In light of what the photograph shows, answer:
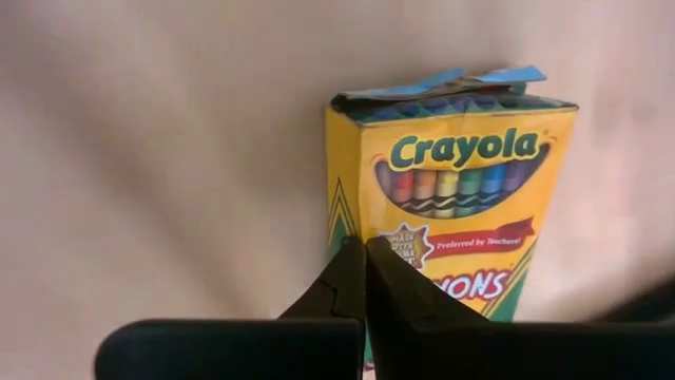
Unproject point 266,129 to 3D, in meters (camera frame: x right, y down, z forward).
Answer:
(-0.020, -0.018, 0.099)

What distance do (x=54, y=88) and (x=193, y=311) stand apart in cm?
8.1

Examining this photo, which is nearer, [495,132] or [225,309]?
[495,132]

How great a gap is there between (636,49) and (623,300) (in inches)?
5.53

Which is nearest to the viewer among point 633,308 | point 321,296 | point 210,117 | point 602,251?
point 321,296

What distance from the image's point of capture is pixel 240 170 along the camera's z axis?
0.103 m

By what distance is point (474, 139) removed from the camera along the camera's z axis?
9.6 centimetres

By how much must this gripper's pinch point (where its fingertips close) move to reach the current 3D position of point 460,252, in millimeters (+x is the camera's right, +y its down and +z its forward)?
(31, 1, 3)

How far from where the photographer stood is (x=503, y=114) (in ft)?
0.312

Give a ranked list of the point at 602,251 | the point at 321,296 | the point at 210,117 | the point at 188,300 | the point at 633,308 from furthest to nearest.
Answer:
the point at 633,308 → the point at 602,251 → the point at 188,300 → the point at 210,117 → the point at 321,296

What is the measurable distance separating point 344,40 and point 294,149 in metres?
0.034

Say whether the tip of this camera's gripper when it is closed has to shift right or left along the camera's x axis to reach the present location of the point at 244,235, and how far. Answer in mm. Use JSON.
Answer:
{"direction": "left", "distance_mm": 40}

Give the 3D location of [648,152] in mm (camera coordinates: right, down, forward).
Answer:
(131, -17, 142)

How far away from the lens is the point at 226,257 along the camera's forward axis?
11.5cm

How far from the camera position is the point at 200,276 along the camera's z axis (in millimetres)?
116

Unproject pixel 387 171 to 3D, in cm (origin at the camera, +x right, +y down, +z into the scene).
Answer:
(1.5, -0.6, 9.4)

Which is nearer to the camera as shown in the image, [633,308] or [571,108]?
[571,108]

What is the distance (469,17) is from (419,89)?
0.083 feet

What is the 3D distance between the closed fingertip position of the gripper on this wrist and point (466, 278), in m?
0.038

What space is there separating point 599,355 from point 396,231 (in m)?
0.069

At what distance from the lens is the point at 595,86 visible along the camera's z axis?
0.393ft

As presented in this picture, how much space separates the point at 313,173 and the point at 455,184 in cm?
4.3

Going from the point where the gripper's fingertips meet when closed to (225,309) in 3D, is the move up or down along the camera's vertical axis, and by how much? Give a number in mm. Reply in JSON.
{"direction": "down", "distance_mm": 25}

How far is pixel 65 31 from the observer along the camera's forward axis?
0.078m

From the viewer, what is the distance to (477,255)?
4.50 inches

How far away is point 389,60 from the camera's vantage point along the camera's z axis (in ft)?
0.323

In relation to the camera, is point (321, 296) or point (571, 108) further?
point (571, 108)
